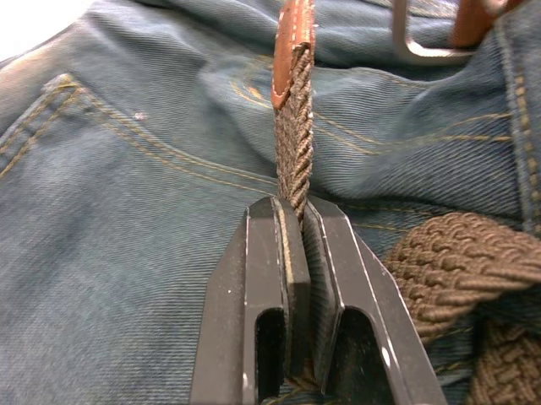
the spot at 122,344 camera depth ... 10.5 centimetres
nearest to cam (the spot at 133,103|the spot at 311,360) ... the spot at 311,360
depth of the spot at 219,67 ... 18.1 centimetres
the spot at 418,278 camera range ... 7.3 centimetres
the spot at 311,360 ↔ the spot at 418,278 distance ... 2.9 centimetres
